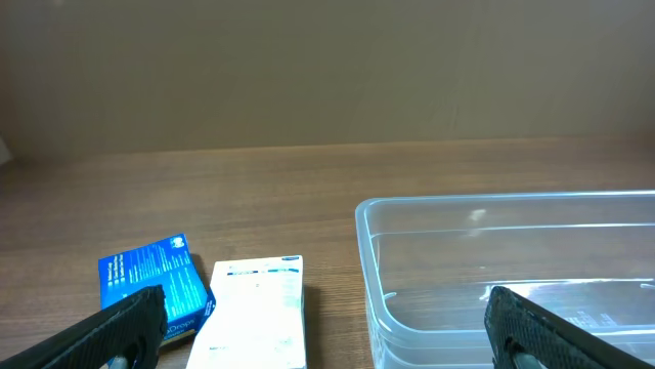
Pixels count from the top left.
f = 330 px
The distance separating the blue box at column 156, row 264 from the fingertips is 27.2 cm.
With the gripper as reference, the white carton at column 251, row 334 sits to the left.
For the fingertips to be even with the white carton at column 251, row 334, the arm must advance 9.3 cm.
The vertical component of the white carton at column 251, row 334's offset from the gripper axis, in the wrist image, is 12.5 cm down.
